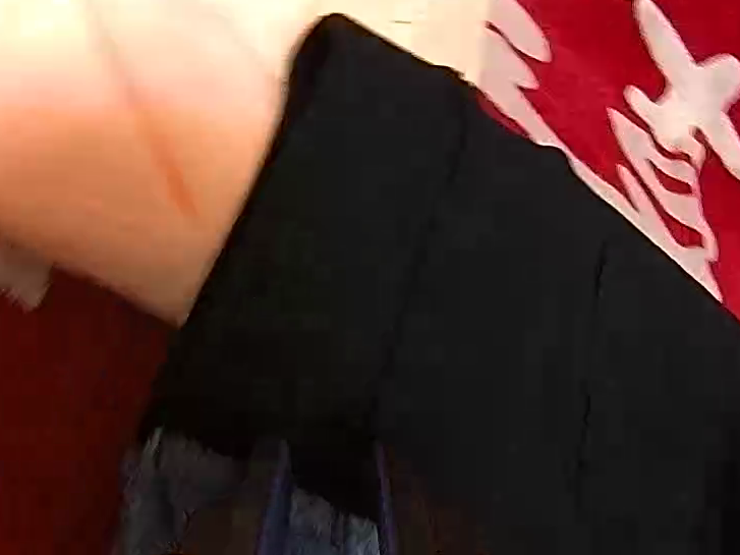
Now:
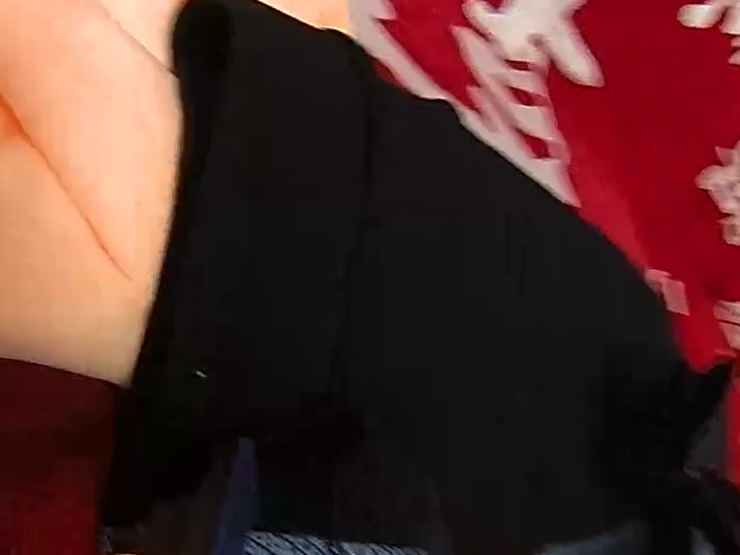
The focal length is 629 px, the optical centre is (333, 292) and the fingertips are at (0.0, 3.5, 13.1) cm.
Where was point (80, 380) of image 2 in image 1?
[140, 314]
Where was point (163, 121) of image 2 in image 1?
[270, 118]
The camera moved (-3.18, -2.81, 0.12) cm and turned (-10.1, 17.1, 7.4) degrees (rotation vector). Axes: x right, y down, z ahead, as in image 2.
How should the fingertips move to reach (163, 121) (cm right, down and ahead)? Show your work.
Match in image 1: (270, 118)
Lens distortion: small
With the camera's turn undone = (270, 118) rotated by (10.1, -17.1, -7.4) degrees = (22, -7)
Shift in x = 22 - 163 = -141 px
Pixels from centre = 22 - 333 = -311 px
Depth = (focal length × move right - pixels from centre × move ahead) / shift = (629 × (-3.18) - (-311) × 0.12) / (-141) = (-2000.22 - (-37.32)) / (-141) = -1962.9 / (-141) = 13.9 cm
Right of the camera ≈ -4.0 cm
Down from the camera ≈ -4.0 cm
From the fingertips = (right, down, depth) - fingertips = (-4.0, -4.0, 13.9) - (0.0, 3.5, 13.1) = (-4.0, -7.5, 0.8) cm
Is that point where the fingertips would close? no
